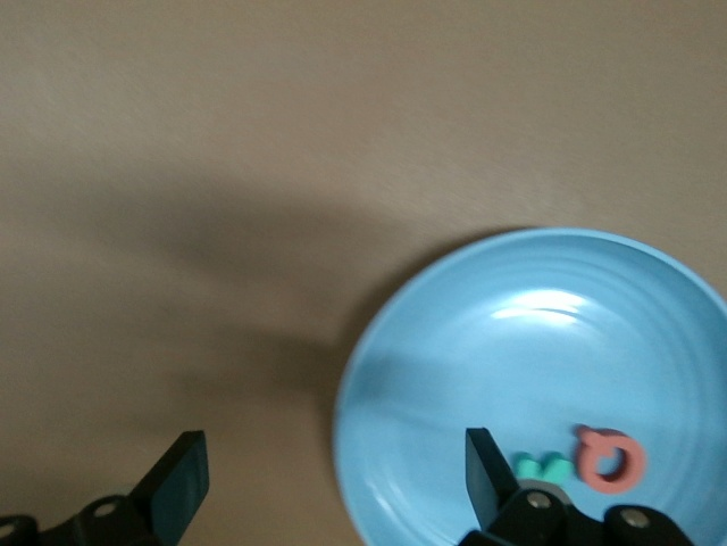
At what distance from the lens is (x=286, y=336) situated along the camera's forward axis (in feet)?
0.722

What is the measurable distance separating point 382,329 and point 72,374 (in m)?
0.163

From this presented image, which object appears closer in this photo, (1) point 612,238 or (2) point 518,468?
(1) point 612,238

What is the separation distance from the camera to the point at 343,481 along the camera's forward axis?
203 millimetres

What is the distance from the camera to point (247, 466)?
0.750ft

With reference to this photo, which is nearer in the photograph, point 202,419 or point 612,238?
point 612,238

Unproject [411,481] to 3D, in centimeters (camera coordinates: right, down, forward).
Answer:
(2.3, 10.5, 22.2)

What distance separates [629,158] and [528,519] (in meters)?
0.180

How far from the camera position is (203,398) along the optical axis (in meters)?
0.225

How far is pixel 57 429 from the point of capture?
0.228 m

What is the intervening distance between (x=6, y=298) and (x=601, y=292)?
0.294 meters

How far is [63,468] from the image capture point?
230 mm

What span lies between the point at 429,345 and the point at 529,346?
4.9 centimetres

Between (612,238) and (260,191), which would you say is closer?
(612,238)

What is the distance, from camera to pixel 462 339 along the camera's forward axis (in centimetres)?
21.4

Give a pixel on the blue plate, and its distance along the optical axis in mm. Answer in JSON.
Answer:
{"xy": [454, 340], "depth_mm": 214}

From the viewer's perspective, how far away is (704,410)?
0.211 meters

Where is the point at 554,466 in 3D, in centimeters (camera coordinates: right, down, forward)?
(9.4, 9.5, 21.6)
